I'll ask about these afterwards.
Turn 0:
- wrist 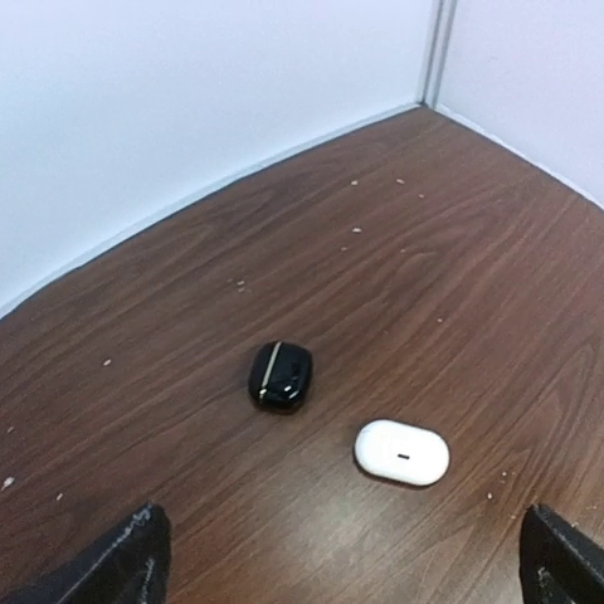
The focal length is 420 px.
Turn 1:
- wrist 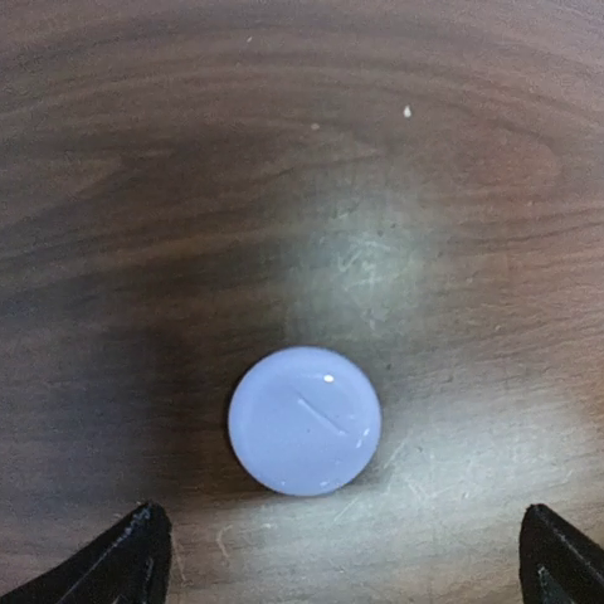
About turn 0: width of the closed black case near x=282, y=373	4.7 centimeters
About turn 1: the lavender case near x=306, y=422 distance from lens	12.7 centimeters
